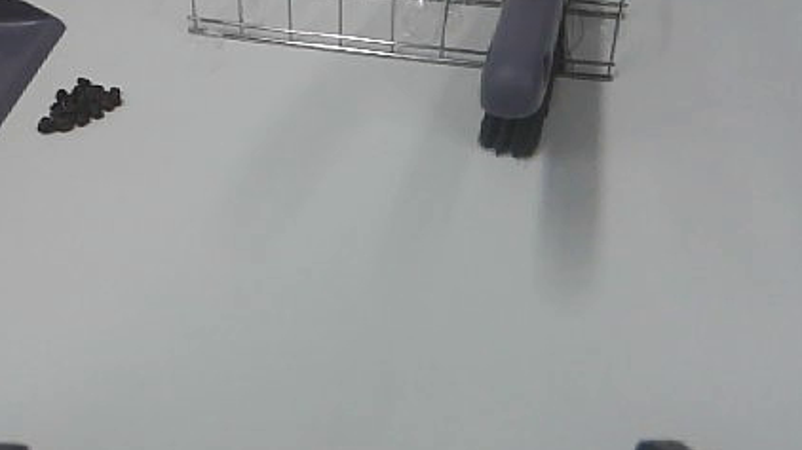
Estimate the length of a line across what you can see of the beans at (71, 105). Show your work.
Real size ≈ 5.5 cm
Edges: (38, 121), (114, 87)
Size in pixels = √((114 - 38)² + (121 - 87)²) = 83 px
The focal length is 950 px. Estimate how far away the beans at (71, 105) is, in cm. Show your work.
Depth = focal length · real size / size in pixels = 950 · 5.5 / 83 = 63.0 cm
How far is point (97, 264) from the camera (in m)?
0.51
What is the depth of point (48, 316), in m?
0.49
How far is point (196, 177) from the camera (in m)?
0.56
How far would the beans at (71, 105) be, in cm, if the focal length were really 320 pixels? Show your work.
Depth = focal length · real size / size in pixels = 320 · 5.5 / 83 = 21.2 cm
